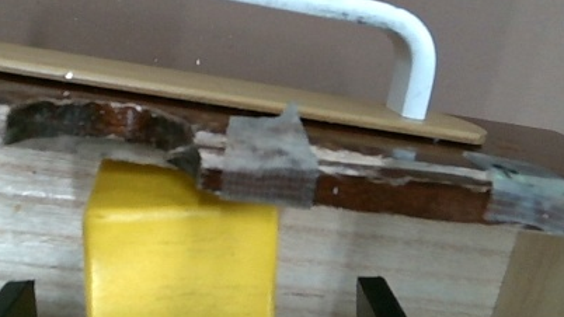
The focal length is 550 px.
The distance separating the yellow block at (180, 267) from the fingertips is 4.0 centimetres.
